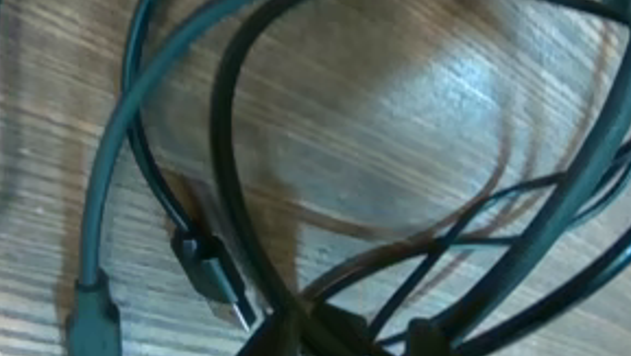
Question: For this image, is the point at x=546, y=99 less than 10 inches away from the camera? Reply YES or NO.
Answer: YES.

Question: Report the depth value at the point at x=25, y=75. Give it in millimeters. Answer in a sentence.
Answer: Looking through the camera, the point at x=25, y=75 is about 139 millimeters away.

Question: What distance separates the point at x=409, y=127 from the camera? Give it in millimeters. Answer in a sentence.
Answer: The point at x=409, y=127 is at a depth of 191 millimeters.

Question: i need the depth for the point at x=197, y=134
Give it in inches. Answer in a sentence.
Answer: The z-distance from the camera to the point at x=197, y=134 is 6 inches.

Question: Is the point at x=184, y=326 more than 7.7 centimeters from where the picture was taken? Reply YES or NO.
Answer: YES.

